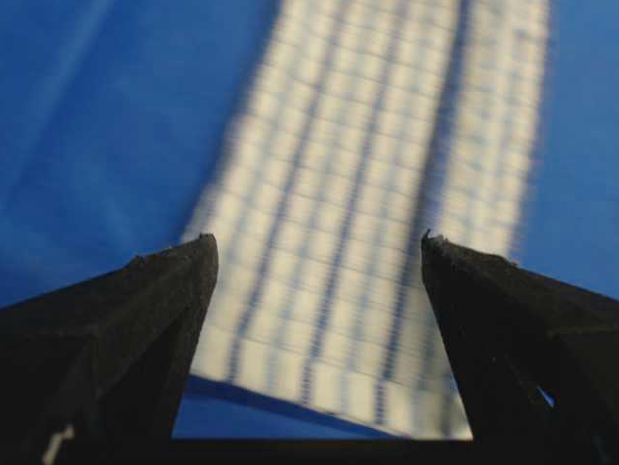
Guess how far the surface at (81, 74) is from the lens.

Approximately 27.7 centimeters.

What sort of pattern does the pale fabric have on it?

Stripes crossed by fainter lines

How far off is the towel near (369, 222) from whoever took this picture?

Approximately 26.1 centimeters.

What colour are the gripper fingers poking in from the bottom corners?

The gripper fingers are black.

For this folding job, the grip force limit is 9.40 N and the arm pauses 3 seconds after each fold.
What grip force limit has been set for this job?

9.40 N

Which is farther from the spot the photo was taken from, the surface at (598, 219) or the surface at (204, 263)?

The surface at (598, 219).

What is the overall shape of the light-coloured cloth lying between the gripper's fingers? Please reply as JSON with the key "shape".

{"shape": "long rectangular strip"}

